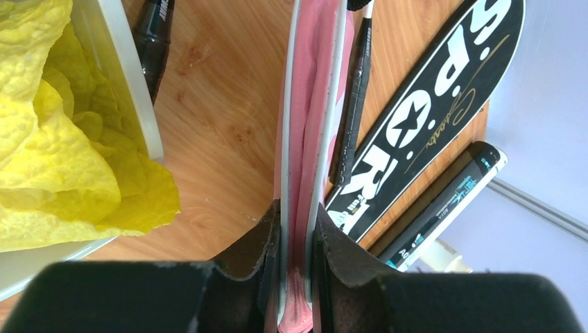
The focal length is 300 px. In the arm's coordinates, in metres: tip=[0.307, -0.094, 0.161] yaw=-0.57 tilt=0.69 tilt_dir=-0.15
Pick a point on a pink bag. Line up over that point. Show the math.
Pink bag: pixel (305, 103)
Spot straight below the gripper: (186, 101)
Offset right in the image ~ 0.007 m
Offset up in the image ~ 0.051 m
Image right, in the arm's axes = (cos(yaw), sin(yaw)) = (cos(-0.57), sin(-0.57)) = (0.842, -0.540)
Image up, in the arm's axes = (-sin(yaw), cos(yaw)) = (0.540, 0.842)
Move = offset right * image right + offset up * image up = 0.007 * (0.842, -0.540) + 0.051 * (0.540, 0.842) = (0.033, 0.039) m
New position = tip + move = (0.307, -0.094) + (0.033, 0.039) = (0.340, -0.055) m
Distance to move = sqrt(0.033**2 + 0.039**2) = 0.051 m
Lined up before moving (within 0.02 m)? 0.051 >= 0.02, so no
